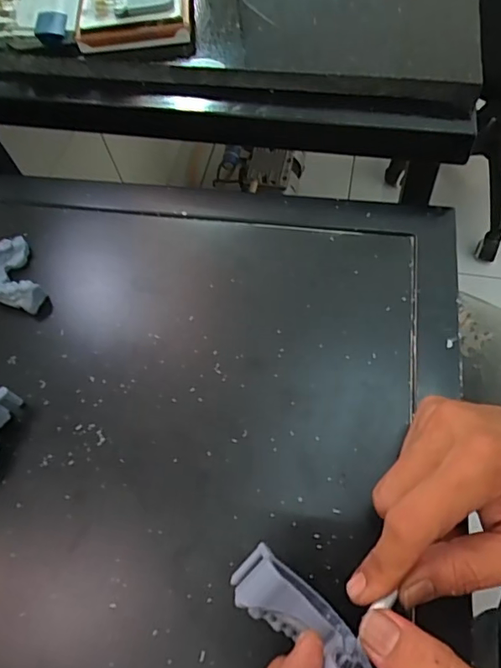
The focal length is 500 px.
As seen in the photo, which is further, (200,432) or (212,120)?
(212,120)

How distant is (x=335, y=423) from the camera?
1.092 feet

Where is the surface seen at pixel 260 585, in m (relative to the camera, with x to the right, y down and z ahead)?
(0.005, 0.116, 0.240)

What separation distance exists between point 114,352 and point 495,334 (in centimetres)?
36.1

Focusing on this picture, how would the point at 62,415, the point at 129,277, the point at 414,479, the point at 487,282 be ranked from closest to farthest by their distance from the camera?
the point at 414,479, the point at 62,415, the point at 129,277, the point at 487,282

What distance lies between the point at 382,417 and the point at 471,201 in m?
1.014

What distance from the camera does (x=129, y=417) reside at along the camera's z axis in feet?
1.147

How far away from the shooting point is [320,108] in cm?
41.5

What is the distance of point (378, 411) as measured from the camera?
1.095 feet

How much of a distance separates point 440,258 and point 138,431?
0.853ft

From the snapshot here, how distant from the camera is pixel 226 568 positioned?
11.90 inches

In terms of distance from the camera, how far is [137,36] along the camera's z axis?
0.414m

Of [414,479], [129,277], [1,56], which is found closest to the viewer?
[414,479]

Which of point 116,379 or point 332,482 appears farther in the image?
point 116,379

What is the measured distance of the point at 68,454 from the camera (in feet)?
1.122

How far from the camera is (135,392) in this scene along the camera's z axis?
14.09 inches

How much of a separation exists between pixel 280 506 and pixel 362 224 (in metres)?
0.225

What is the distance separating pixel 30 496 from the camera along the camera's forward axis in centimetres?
33.2

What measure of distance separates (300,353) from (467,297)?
0.901 feet

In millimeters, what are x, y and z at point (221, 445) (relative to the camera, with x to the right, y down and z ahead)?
(-19, 72, 333)

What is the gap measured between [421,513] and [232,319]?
0.646ft

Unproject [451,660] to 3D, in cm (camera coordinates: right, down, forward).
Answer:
(7.9, 12.9, 20.3)

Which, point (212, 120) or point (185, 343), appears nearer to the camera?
point (185, 343)
